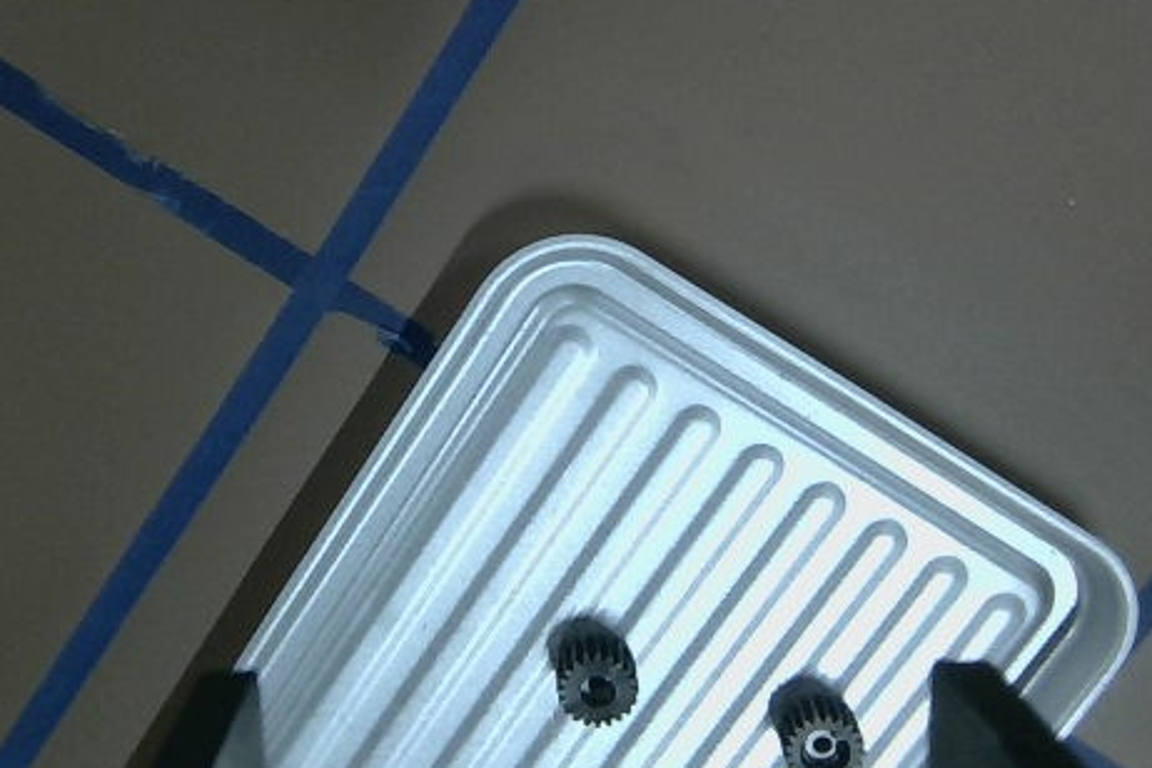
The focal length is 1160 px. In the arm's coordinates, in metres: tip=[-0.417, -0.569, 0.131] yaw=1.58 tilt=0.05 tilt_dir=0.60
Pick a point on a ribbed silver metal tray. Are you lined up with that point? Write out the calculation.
Ribbed silver metal tray: pixel (612, 450)
Where the gripper would land: (534, 419)
Error right in the picture ≈ 0.021 m
Error up in the picture ≈ -0.009 m
Picture right, in the arm's axes = (cos(yaw), sin(yaw)) = (cos(1.58), sin(1.58)) = (-0.009, 1.000)
Picture up, in the arm's axes = (-sin(yaw), cos(yaw)) = (-1.000, -0.009)
Move = error right · picture right + error up · picture up = 0.021 · (-0.009, 1.000) + (-0.009) · (-1.000, -0.009) = (0.009, 0.021) m
Target = tip + move = (-0.417, -0.569) + (0.009, 0.021) = (-0.408, -0.548) m
Distance to move = √(0.009² + 0.021²) = 0.023 m
Lined up (within 0.02 m)? 0.023 ≥ 0.02, so no
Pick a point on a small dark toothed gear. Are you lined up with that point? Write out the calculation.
Small dark toothed gear: pixel (594, 669)
Where the gripper would land: (534, 419)
Error right in the picture ≈ 0.014 m
Error up in the picture ≈ -0.067 m
Picture right, in the arm's axes = (cos(yaw), sin(yaw)) = (cos(1.58), sin(1.58)) = (-0.009, 1.000)
Picture up, in the arm's axes = (-sin(yaw), cos(yaw)) = (-1.000, -0.009)
Move = error right · picture right + error up · picture up = 0.014 · (-0.009, 1.000) + (-0.067) · (-1.000, -0.009) = (0.067, 0.015) m
Target = tip + move = (-0.417, -0.569) + (0.067, 0.015) = (-0.350, -0.554) m
Distance to move = √(0.067² + 0.015²) = 0.069 m
Lined up (within 0.02 m)? 0.069 ≥ 0.02, so no
